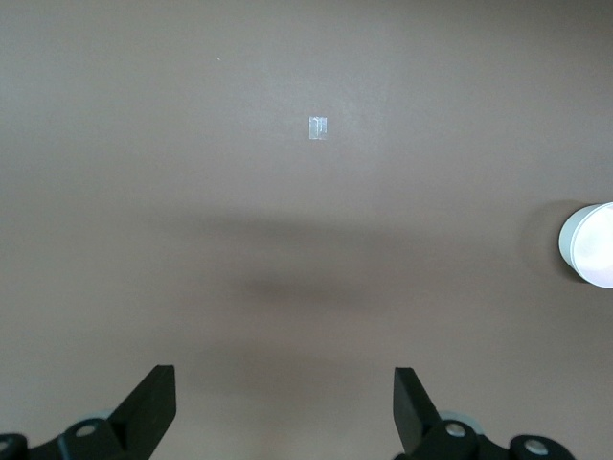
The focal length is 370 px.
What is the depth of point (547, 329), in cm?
57.4
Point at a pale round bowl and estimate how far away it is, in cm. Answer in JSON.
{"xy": [589, 246], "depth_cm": 51.4}
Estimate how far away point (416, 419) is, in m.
0.117
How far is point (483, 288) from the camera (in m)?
0.561
